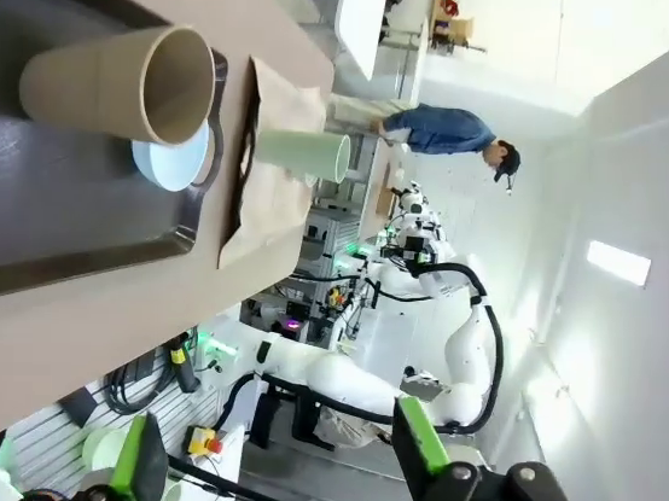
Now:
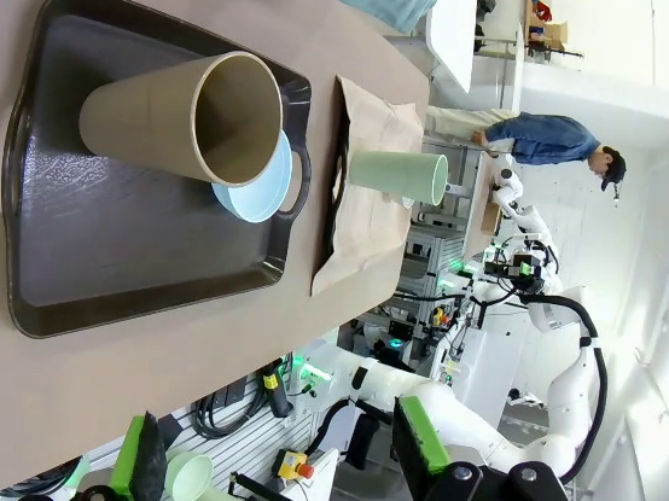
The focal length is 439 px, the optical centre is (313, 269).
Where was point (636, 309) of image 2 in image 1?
[529, 293]
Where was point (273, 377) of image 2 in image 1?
[180, 351]
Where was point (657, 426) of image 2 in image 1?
[555, 401]
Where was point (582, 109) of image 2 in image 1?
[483, 101]
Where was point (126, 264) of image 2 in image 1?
[52, 229]
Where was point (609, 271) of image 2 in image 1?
[502, 255]
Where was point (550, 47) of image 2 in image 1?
[453, 41]
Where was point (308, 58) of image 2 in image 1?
[227, 38]
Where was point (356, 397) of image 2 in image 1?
[262, 371]
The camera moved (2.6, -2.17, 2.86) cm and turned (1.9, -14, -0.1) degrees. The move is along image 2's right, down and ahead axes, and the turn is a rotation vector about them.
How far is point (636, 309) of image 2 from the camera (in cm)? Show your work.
Match in image 1: (529, 293)
Lens distortion: too large to triangulate
Estimated depth ≈ 358.1 cm
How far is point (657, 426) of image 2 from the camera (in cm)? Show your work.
Match in image 1: (555, 401)
Lens distortion: too large to triangulate
Estimated depth ≈ 246.8 cm
